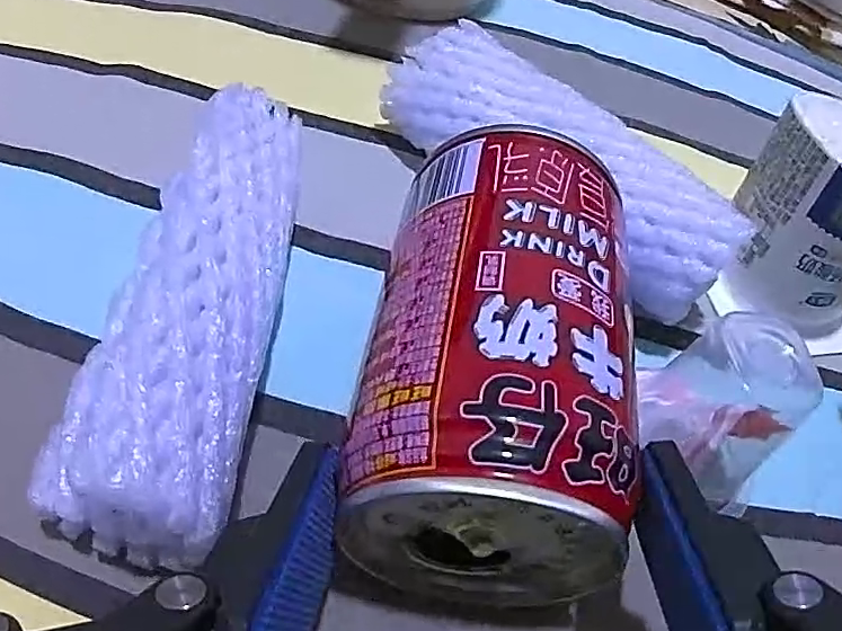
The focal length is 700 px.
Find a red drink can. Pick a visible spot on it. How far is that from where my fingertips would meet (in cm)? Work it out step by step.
Where the fingertips would meet: pixel (491, 459), depth ~ 13.1 cm
Red drink can: pixel (490, 481), depth ~ 9.2 cm
Forward = object depth - fingertip depth = 9.2 - 13.1 = -3.9 cm
Right of the fingertips ~ 0.0 cm
Down from the fingertips ~ -0.7 cm
Distance = sqrt(forward**2 + right**2 + down**2) = sqrt((-3.9)**2 + 0.0**2 + (-0.7)**2) = 4.0 cm
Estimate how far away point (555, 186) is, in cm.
13.0
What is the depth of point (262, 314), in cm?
13.2
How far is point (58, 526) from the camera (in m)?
0.107
